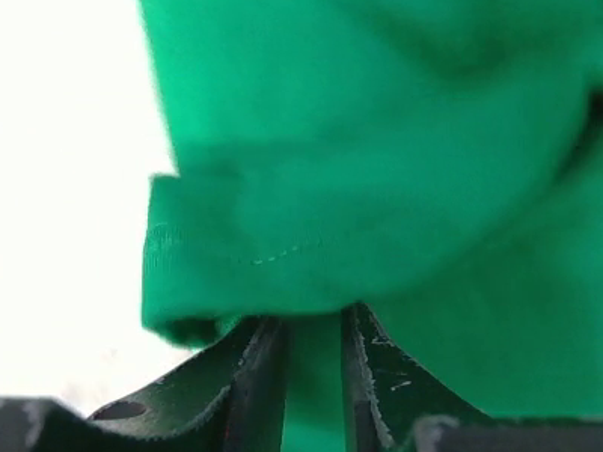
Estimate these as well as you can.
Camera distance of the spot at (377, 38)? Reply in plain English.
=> The spot at (377, 38) has a depth from the camera of 0.134 m.
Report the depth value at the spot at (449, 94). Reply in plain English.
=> Along the camera's viewing axis, the spot at (449, 94) is 0.137 m out.
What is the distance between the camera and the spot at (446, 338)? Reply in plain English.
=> The photo places the spot at (446, 338) at a depth of 0.153 m.
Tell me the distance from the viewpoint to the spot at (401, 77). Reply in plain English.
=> Relative to the camera, the spot at (401, 77) sits at a depth of 0.138 m.
